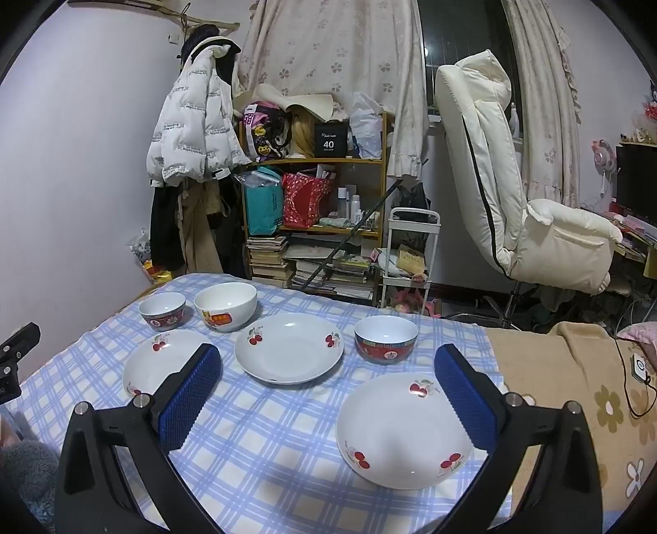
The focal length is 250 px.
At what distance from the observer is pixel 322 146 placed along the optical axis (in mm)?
1027

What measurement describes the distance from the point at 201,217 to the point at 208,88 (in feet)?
2.18

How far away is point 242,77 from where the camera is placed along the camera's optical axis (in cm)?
107.2

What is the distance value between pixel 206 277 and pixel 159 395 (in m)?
0.72

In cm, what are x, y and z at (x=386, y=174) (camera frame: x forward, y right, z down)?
(99.1, 24.6, -41.1)

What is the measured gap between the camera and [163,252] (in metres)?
1.10

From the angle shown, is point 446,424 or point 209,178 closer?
point 446,424

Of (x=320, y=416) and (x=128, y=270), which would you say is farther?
(x=128, y=270)

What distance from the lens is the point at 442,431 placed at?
0.881 feet

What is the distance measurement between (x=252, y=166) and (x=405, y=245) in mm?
816

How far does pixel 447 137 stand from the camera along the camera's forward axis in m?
0.87

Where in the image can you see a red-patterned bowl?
[386,340]

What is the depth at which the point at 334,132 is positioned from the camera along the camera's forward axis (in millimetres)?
992

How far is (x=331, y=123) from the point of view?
99.4 cm

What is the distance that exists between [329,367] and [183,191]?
3.682 ft

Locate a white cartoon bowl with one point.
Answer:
(226, 306)

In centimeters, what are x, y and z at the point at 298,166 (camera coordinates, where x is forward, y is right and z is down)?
(111.1, -13.7, -49.4)

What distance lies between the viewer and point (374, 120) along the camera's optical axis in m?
0.92

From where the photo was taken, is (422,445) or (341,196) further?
(341,196)
